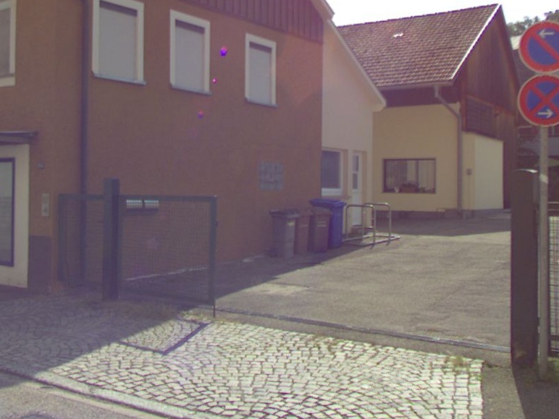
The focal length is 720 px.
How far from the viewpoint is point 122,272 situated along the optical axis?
993 cm

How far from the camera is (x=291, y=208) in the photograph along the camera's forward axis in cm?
1656

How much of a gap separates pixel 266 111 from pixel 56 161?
598cm

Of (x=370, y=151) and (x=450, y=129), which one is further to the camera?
(x=450, y=129)

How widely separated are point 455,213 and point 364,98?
8.50 m

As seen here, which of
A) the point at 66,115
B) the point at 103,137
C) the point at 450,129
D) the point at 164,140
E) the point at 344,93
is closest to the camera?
the point at 66,115

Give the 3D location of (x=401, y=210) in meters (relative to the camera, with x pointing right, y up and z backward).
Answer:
(4.47, -0.01, -28.09)

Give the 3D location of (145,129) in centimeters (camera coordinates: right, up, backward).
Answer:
(-233, 135, -1232)

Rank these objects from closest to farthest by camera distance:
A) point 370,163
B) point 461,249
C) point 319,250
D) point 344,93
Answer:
point 319,250
point 461,249
point 344,93
point 370,163

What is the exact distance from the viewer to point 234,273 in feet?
42.9

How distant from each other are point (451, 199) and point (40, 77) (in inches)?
758

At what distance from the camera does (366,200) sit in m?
20.5

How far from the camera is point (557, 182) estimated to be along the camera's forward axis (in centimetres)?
4330

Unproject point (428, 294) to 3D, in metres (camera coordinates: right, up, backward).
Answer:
(2.06, -1.17, -10.78)

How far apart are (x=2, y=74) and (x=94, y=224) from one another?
284cm

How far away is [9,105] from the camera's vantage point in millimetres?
11108

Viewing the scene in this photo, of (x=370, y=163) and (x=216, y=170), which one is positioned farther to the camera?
(x=370, y=163)

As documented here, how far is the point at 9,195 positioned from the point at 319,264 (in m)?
6.16

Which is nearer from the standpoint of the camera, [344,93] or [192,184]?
[192,184]

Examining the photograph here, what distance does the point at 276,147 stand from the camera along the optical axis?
16.0 m

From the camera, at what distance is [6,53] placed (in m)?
11.2

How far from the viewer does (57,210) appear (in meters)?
10.6

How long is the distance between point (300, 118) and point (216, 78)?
10.7ft
